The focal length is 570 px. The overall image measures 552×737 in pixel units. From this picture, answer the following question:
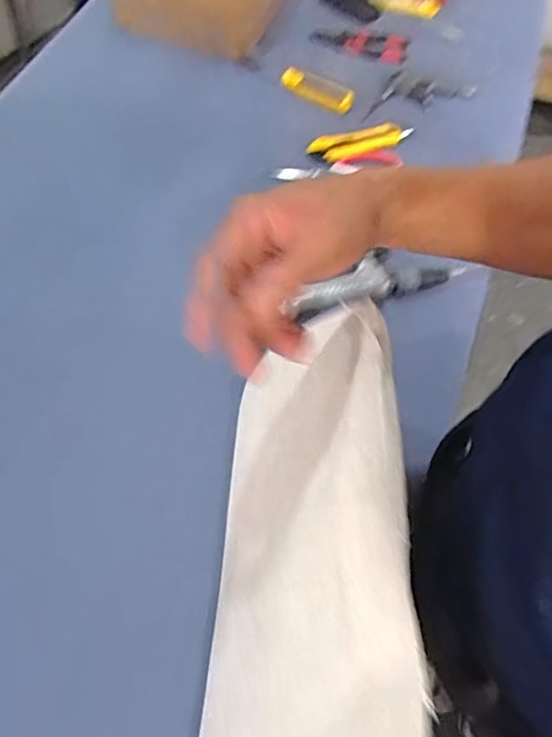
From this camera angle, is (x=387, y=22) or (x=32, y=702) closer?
(x=32, y=702)

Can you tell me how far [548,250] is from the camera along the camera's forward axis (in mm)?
381

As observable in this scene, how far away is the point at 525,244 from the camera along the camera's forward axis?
14.68 inches

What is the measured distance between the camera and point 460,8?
982 millimetres

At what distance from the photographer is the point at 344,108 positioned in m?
0.846

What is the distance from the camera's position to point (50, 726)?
59.9 cm

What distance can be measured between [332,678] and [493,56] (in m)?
0.930

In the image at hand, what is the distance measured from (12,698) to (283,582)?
0.415 meters

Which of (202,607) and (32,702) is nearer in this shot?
(32,702)

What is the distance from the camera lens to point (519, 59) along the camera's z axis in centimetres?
89.6

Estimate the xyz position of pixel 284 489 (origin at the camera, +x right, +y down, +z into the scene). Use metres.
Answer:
(0.006, 0.093, 0.436)

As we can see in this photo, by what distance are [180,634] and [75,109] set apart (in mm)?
711

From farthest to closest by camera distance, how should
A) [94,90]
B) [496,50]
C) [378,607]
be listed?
1. [496,50]
2. [94,90]
3. [378,607]

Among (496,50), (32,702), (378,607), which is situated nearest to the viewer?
(378,607)

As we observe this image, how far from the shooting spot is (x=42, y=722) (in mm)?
599

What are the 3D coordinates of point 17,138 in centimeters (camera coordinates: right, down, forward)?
(-35.6, -31.6, 78.1)

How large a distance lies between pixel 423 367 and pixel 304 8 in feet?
2.061

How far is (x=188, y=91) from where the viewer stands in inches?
32.44

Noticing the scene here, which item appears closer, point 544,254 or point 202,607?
point 544,254

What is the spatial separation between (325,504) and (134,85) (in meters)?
0.697

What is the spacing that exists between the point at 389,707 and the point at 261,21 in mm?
932

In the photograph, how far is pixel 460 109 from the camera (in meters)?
0.852

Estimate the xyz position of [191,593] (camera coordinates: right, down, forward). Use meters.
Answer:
(-0.104, 0.279, 0.704)
